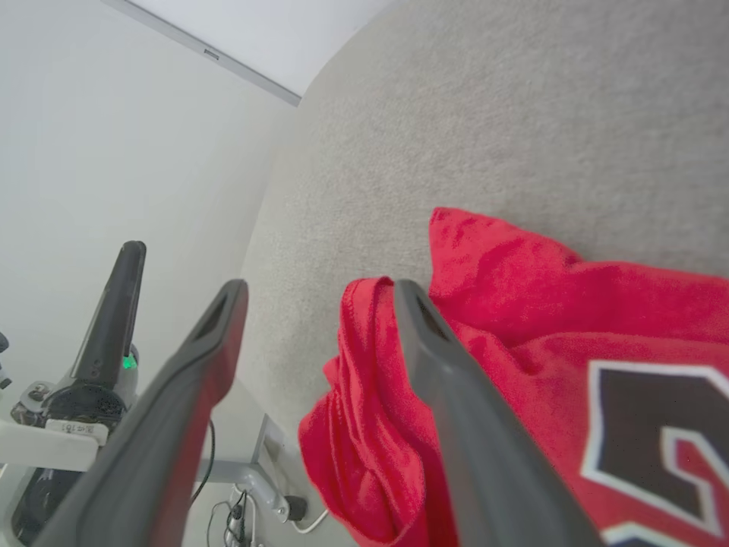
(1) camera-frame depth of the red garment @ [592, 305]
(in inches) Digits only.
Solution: 5.6
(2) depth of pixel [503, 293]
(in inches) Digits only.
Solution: 6.5
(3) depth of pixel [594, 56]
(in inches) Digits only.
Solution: 7.1
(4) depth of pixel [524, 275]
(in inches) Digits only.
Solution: 6.2
